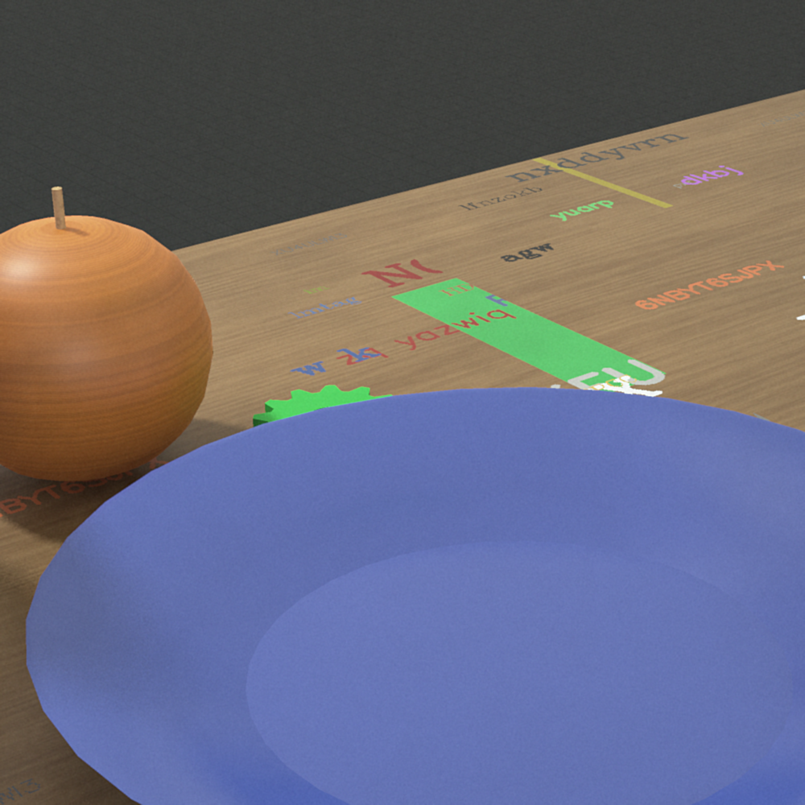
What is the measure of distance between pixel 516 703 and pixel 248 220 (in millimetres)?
2206

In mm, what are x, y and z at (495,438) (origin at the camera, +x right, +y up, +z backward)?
(23, -9, -482)

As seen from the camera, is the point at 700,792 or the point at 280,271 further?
the point at 280,271

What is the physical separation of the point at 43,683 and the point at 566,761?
10.1cm

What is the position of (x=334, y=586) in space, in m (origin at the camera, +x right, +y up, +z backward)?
(-0.015, -0.041, -0.445)

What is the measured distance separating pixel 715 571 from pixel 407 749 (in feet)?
0.31

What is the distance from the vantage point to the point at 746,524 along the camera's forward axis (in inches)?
17.77

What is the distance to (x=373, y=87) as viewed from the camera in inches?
123.76

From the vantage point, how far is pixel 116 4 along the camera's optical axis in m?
3.73

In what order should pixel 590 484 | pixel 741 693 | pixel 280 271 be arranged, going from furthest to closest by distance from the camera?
1. pixel 280 271
2. pixel 590 484
3. pixel 741 693

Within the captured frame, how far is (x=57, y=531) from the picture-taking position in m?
0.48

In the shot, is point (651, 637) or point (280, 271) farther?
point (280, 271)

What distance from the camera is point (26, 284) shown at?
18.58 inches

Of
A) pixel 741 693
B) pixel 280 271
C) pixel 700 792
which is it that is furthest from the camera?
pixel 280 271

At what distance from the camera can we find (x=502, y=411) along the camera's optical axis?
48.6 cm

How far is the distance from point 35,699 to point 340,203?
223.5cm

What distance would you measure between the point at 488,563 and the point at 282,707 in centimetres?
7.2

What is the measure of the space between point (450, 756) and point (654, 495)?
10.7 centimetres

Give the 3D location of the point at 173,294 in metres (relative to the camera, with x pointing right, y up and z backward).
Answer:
(-0.056, 0.027, -0.485)

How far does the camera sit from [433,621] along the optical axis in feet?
1.41

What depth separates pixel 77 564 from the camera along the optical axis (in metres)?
0.42

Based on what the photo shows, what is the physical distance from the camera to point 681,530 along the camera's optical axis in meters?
0.46
